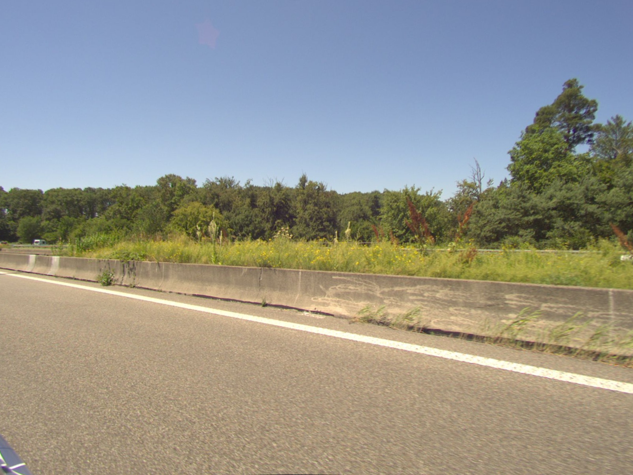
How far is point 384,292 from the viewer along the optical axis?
6.84 m

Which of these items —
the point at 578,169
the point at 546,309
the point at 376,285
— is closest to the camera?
the point at 546,309

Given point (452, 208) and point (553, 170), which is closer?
point (553, 170)

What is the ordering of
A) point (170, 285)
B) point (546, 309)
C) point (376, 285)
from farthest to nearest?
1. point (170, 285)
2. point (376, 285)
3. point (546, 309)

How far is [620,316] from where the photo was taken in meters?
4.94

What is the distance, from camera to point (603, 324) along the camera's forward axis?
5005mm

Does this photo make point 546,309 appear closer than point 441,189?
Yes

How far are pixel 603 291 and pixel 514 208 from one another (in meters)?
35.8

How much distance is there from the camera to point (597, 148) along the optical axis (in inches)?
2950

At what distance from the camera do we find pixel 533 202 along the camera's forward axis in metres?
36.3

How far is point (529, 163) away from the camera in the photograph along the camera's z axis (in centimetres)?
4648

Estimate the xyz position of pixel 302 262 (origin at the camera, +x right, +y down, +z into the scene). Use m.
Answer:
(-0.31, 0.53, 8.76)

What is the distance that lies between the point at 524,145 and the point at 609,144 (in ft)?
134

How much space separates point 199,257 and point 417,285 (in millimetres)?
6572

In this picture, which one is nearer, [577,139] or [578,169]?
[578,169]

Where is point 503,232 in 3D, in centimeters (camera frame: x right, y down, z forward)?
(1768, -50, 3847)

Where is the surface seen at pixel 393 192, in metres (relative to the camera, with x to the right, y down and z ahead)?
(6.66, -3.77, 34.81)

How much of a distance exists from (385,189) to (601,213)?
58.5 ft

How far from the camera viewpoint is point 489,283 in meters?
5.89

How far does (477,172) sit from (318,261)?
2040 inches

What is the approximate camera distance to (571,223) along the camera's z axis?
34885mm

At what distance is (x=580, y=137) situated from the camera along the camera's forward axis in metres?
48.4

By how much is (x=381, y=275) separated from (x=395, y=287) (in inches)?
12.9
